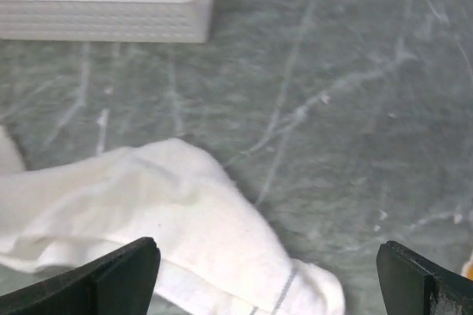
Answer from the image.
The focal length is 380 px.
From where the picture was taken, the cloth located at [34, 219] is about 41.1 cm away.
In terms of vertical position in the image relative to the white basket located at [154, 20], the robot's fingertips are further down.
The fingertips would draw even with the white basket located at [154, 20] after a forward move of 33.3 cm.
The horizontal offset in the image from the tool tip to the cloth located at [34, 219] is 26.9 cm to the left.
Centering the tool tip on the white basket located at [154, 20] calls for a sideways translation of 13.5 cm to the left.
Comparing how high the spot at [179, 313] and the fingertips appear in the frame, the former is lower.
